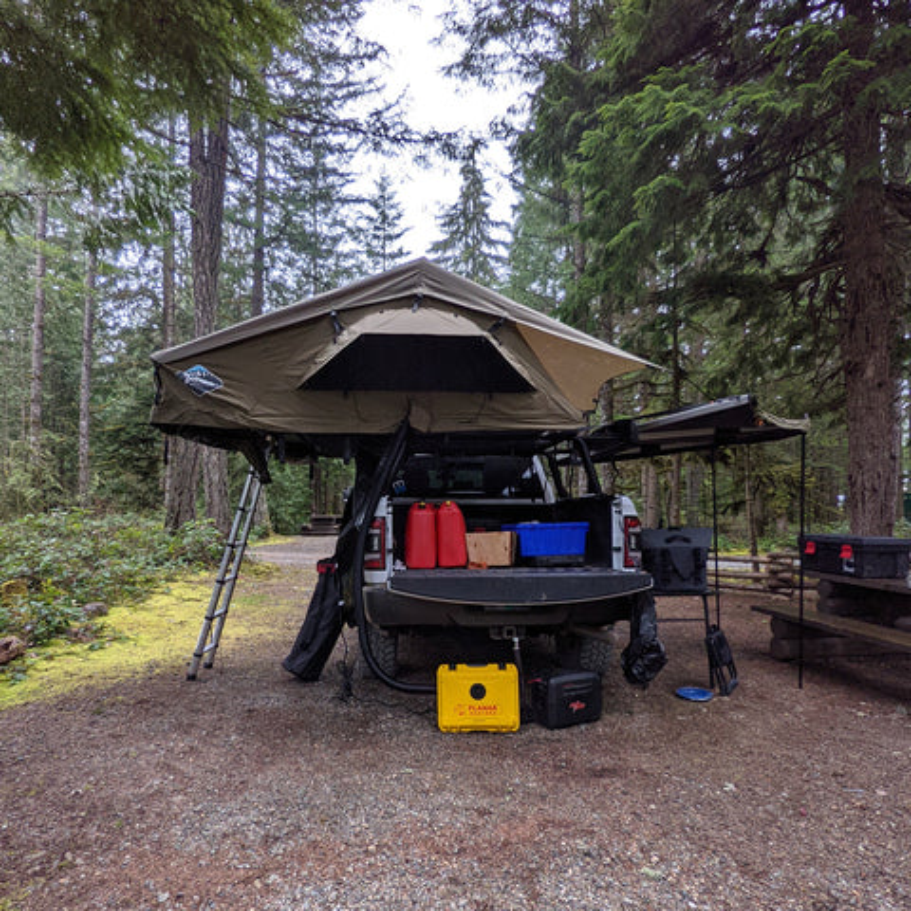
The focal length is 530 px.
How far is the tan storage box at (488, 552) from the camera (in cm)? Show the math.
Opposite edges: (466, 548), (515, 548)
Real size ≈ 35.6 cm
Size in the image = 515 − 466 = 49 px
Depth = focal length × real size ÷ size in the image = 530 × 35.6 ÷ 49 = 385.1 cm
